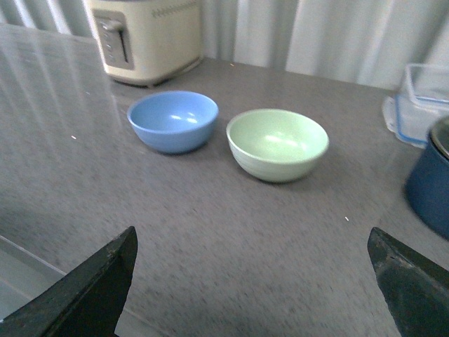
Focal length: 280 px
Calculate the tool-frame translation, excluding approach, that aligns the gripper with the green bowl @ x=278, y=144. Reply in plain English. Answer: You'd move 7.5 cm right and 11.1 cm down.
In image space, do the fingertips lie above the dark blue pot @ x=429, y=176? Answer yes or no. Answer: No.
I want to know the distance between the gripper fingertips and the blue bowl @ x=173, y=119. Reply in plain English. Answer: Close to 40.9 cm.
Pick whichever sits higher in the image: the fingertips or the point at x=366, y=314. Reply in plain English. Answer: In the image, the fingertips appear higher than the point at x=366, y=314.
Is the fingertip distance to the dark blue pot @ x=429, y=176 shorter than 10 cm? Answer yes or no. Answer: No.
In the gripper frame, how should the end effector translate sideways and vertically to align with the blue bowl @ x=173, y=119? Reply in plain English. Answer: The gripper should go 9.8 cm left and 9.4 cm down.
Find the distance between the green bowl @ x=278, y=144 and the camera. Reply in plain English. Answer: About 43.5 cm.
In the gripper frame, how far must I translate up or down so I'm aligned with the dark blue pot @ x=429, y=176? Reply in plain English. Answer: Move the gripper 9.4 cm down.
